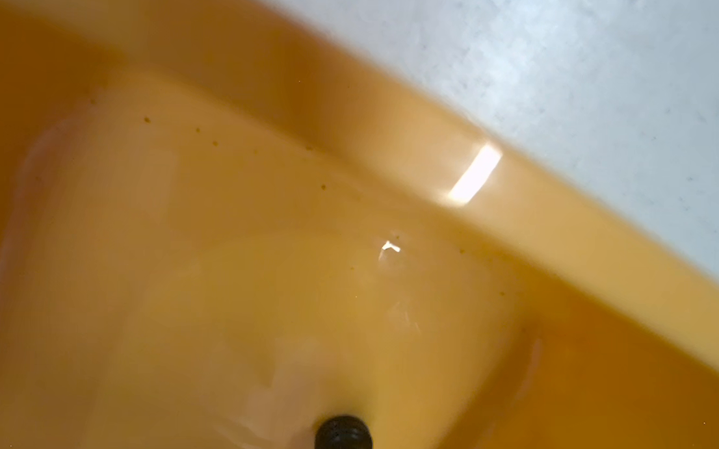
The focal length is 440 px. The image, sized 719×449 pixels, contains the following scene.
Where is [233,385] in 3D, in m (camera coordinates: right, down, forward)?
(-0.032, 0.038, 0.105)

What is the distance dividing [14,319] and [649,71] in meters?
0.145

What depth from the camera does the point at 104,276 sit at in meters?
0.091

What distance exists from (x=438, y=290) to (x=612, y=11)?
63 millimetres

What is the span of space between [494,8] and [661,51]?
3.8 centimetres

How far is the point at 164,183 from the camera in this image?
3.40 inches

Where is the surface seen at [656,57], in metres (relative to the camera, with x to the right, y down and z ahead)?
(0.061, -0.031, 0.098)

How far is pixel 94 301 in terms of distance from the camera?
3.63 inches

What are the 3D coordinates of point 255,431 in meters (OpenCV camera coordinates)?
(-0.028, 0.052, 0.110)

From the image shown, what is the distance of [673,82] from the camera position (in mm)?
100

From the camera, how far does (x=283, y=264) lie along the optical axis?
0.096 meters

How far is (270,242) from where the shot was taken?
0.094m

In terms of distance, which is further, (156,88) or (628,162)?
(628,162)

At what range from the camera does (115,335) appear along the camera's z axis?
3.76 inches

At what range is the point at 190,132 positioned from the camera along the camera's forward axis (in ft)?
0.276

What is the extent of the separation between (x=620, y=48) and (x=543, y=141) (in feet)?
0.070

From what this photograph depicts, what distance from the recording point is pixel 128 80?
8.0 cm

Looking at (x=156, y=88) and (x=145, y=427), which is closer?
(x=156, y=88)

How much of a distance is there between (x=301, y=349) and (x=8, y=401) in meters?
0.071

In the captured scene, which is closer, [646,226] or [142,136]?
[142,136]

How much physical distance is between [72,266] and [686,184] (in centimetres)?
14.0
